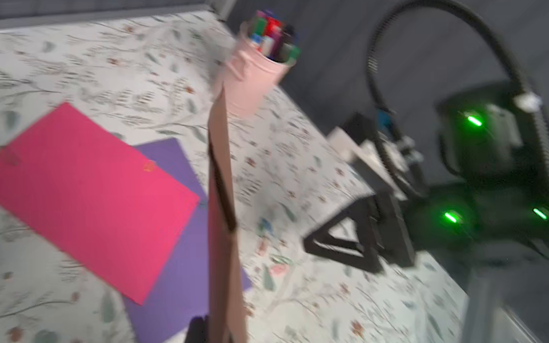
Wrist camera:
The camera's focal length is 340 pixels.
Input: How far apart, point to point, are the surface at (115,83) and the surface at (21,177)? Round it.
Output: 19 centimeters
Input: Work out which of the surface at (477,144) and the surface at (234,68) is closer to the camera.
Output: the surface at (477,144)
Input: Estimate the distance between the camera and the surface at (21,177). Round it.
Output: 31 centimeters
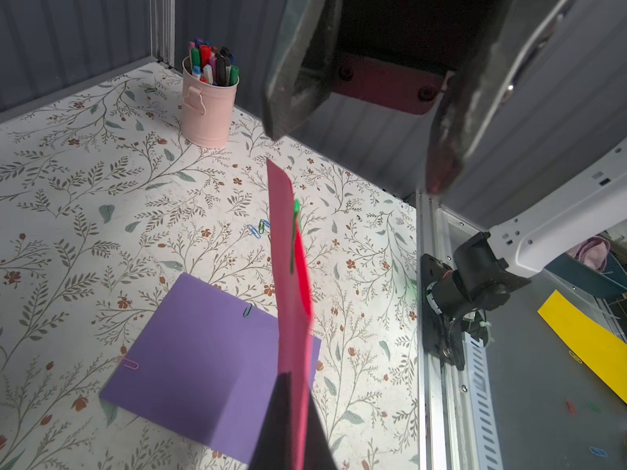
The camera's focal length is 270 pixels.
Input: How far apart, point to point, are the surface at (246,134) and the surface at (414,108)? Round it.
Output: 49 centimeters
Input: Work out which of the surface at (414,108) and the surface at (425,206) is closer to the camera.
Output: the surface at (414,108)
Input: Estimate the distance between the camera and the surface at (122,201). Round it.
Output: 36 centimeters
